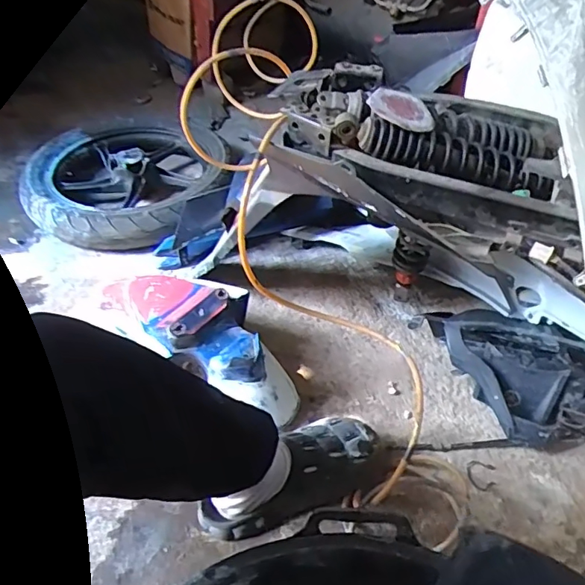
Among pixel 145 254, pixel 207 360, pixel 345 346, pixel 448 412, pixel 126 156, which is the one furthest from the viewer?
pixel 126 156

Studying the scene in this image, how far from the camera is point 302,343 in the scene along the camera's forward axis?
3.087 ft

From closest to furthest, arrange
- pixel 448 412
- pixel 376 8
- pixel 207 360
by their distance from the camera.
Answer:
pixel 207 360 → pixel 448 412 → pixel 376 8

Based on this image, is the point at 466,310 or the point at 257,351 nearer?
the point at 257,351

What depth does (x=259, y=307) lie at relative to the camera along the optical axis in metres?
0.98

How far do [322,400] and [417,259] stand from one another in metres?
0.29

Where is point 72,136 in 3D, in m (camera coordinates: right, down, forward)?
(-0.513, -0.363, 1.237)

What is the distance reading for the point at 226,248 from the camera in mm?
882

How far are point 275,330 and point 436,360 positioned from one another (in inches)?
11.30

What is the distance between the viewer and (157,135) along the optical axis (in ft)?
4.28

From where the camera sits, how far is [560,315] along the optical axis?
917mm

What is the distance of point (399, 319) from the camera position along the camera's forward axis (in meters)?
1.00

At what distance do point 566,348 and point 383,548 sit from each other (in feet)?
1.67

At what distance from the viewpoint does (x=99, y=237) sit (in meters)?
1.06

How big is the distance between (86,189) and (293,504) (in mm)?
822

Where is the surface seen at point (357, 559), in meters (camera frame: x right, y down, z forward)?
(0.064, 0.264, 0.526)

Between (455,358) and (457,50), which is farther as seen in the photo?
(457,50)

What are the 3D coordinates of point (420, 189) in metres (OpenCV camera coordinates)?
(0.149, -0.120, 0.619)

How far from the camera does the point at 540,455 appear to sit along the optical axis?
0.79 meters

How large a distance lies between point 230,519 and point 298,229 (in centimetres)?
61.0

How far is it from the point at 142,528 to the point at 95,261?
0.57 meters

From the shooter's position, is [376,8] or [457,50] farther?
[376,8]

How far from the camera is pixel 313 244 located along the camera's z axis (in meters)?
1.10
